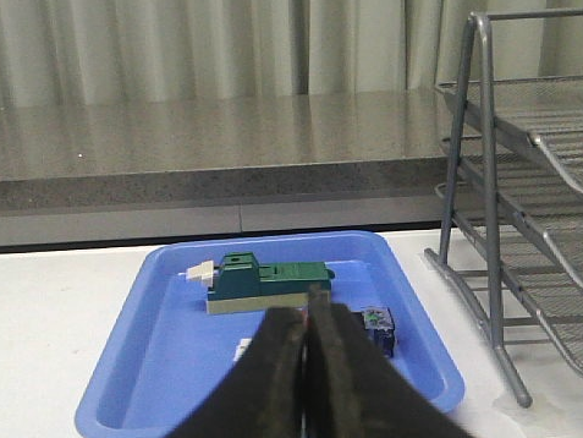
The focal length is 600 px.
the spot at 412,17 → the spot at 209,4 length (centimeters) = 42.6
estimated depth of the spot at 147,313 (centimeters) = 56.3
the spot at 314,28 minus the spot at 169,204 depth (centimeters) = 50.7
